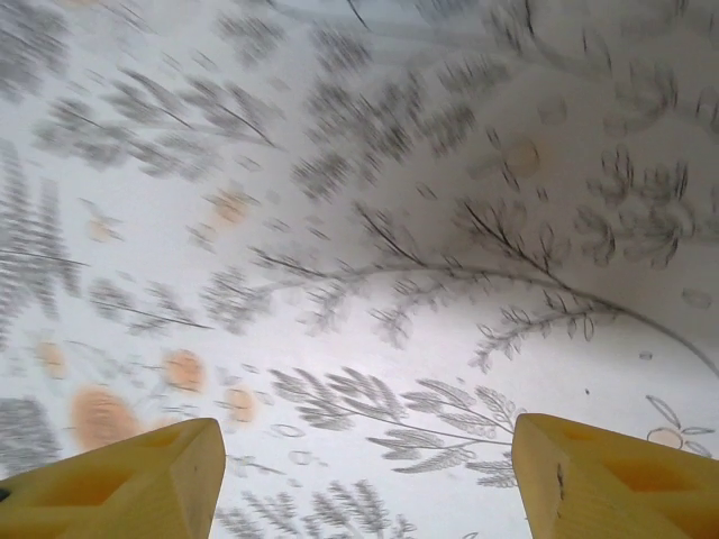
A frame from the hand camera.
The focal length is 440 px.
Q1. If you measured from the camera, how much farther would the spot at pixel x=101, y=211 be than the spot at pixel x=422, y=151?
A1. That's about 4.3cm.

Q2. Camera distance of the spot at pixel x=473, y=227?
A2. I'd say 12.9cm.

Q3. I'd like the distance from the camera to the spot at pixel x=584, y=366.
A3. Close to 12.6cm.

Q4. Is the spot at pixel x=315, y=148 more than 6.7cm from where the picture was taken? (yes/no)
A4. Yes.

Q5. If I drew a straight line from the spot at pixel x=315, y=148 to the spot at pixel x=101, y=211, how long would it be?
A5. Roughly 9.5cm.

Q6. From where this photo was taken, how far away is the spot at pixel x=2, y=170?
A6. 18.5cm, roughly.

